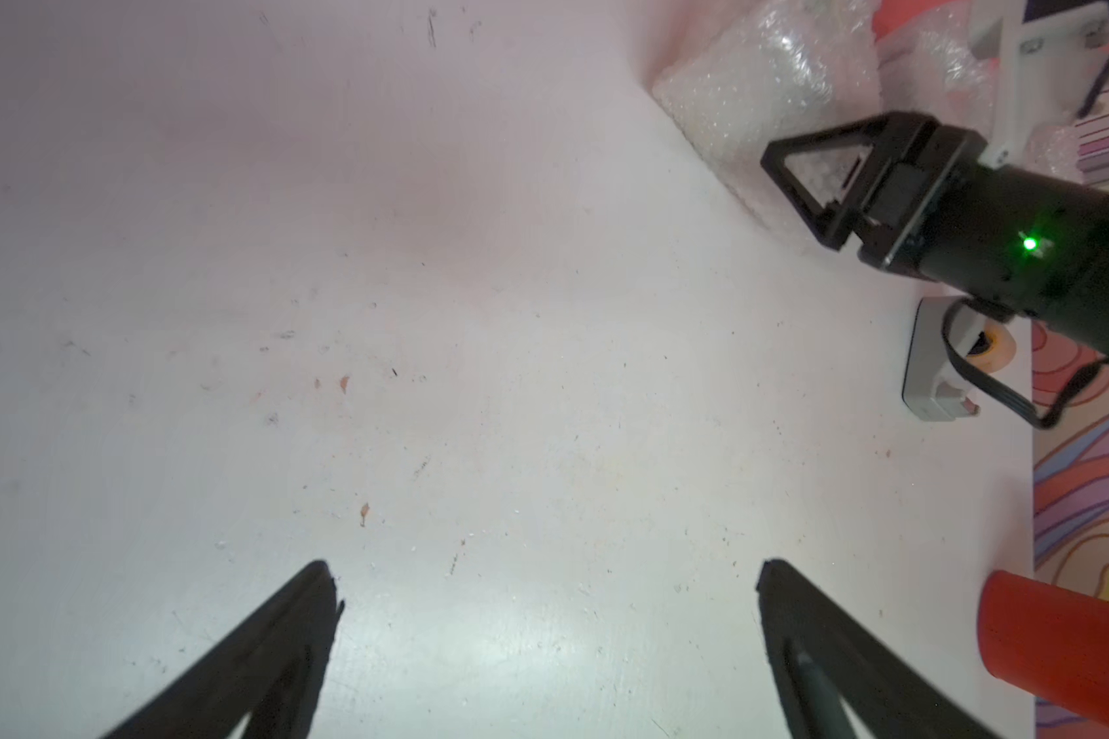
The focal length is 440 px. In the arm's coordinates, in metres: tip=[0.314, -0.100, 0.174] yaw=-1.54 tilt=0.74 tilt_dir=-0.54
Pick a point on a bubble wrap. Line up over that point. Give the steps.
Bubble wrap: at (771, 74)
Where the gripper would land: (413, 478)
Offset right in the picture ≈ 0.201 m
Offset up in the picture ≈ 0.232 m
Picture right, in the arm's axes = (cos(yaw), sin(yaw)) = (cos(-1.54), sin(-1.54)) = (0.031, -1.000)
Picture up, in the arm's axes = (-sin(yaw), cos(yaw)) = (1.000, 0.031)
Move = offset right × picture right + offset up × picture up = 0.201 × (0.031, -1.000) + 0.232 × (1.000, 0.031) = (0.238, -0.194) m
New position = tip + move = (0.314, -0.100) + (0.238, -0.194) = (0.552, -0.294) m
Length of the move = √(0.238² + (-0.194)²) = 0.307 m
Lined up already (within 0.02 m)? 0.307 ≥ 0.02, so no
